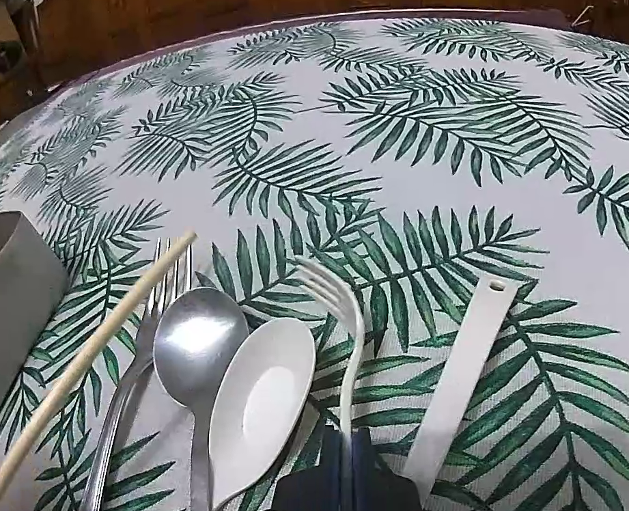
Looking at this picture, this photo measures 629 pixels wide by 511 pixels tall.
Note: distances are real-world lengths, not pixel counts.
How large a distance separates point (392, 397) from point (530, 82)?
29.9 cm

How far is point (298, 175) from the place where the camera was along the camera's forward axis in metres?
0.249

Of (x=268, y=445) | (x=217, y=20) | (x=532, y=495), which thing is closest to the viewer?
(x=532, y=495)

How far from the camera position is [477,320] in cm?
14.5

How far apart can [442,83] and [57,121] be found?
585 millimetres

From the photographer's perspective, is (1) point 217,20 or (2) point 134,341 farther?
(1) point 217,20

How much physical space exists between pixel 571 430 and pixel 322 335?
0.100 m

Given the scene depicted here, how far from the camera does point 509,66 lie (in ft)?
1.077

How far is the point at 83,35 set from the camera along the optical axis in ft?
4.676

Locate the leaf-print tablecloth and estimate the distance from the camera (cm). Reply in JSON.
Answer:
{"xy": [485, 116], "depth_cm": 26.3}

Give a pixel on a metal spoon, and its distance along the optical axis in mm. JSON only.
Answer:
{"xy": [198, 335], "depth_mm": 157}

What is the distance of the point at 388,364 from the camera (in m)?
0.147

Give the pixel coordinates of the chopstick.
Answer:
(95, 348)

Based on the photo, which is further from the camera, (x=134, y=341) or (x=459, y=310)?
(x=134, y=341)

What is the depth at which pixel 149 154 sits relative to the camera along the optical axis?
33.3 cm

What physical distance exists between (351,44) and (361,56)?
5.5 centimetres

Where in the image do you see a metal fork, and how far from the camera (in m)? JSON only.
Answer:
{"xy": [109, 423], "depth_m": 0.154}

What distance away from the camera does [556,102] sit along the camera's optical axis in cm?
26.8

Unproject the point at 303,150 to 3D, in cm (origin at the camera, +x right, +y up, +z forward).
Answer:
(-0.8, 6.9, 26.8)

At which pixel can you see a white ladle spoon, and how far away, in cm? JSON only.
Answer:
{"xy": [471, 369], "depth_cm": 13.2}

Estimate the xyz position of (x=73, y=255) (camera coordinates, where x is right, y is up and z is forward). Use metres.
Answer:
(-0.166, 0.007, 0.257)

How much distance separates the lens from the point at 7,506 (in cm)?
13.4

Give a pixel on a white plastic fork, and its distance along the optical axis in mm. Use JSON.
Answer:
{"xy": [348, 321], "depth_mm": 164}
